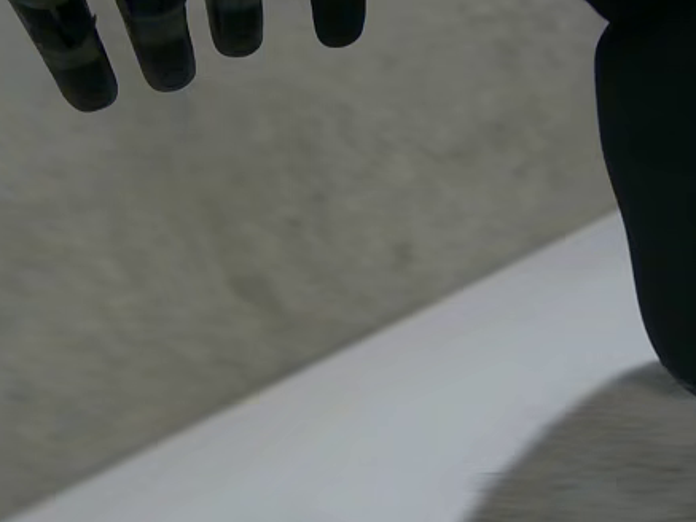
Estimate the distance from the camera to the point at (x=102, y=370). Somewhere near 599 millimetres.
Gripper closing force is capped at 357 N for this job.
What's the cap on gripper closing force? 357 N
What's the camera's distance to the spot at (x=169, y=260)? It's about 622 millimetres away.
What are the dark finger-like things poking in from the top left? They look like the fingers of the robot's own hand or gripper.
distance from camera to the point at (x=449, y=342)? The point at (x=449, y=342) sits about 603 millimetres away.
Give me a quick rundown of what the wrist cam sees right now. Four dark fingers poke in from the top and a large black shape runs down the right edge, probably parts of the gripper. Behind them is a blurry mottled grey-beige surface, with a plain white area running diagonally below it. Another greyish patch with a curved edge sits in the bottom right corner.
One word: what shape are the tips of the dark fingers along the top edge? Rounded
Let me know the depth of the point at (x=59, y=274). That's 580 millimetres.
